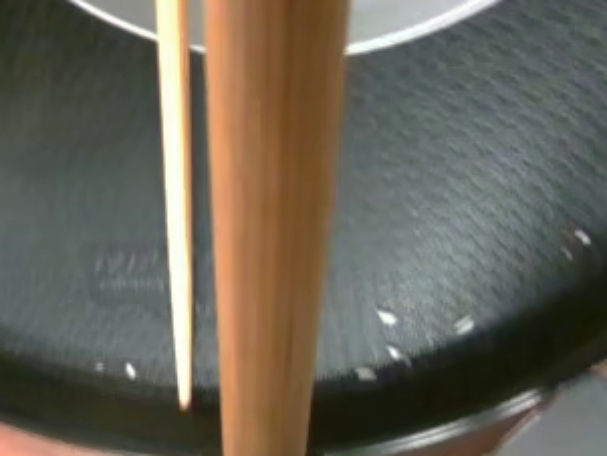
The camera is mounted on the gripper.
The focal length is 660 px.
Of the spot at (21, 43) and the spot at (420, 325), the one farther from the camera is the spot at (420, 325).
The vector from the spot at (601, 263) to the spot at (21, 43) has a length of 18.4 cm.
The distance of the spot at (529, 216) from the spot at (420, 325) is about 5.0 cm.
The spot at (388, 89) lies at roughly 18.4 cm from the camera.
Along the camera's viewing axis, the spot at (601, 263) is 20.4 cm out.
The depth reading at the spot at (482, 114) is 18.6 cm.
